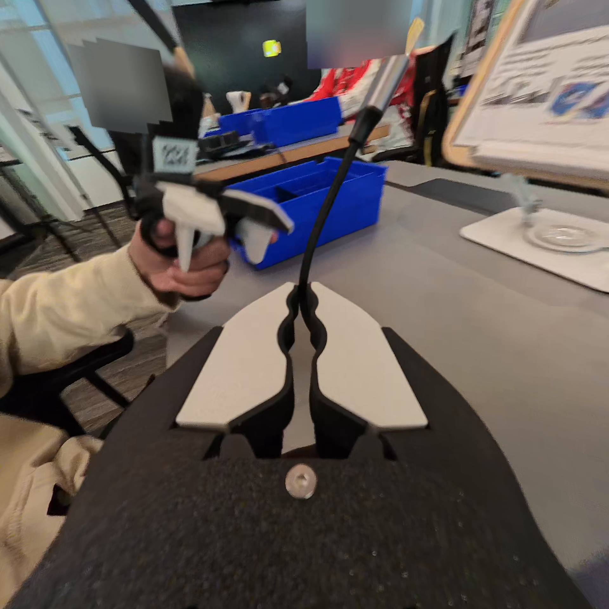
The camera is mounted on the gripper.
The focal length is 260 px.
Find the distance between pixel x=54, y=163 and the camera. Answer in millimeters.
I'd say 3612 millimeters.
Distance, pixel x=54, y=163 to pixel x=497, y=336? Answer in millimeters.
It comes to 5414 millimeters.
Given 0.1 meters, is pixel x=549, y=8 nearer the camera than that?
no
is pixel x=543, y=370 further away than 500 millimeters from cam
no
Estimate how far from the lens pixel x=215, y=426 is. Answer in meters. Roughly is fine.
Approximately 0.06 meters.
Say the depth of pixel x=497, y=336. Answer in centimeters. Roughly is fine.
Estimated at 27 centimeters.
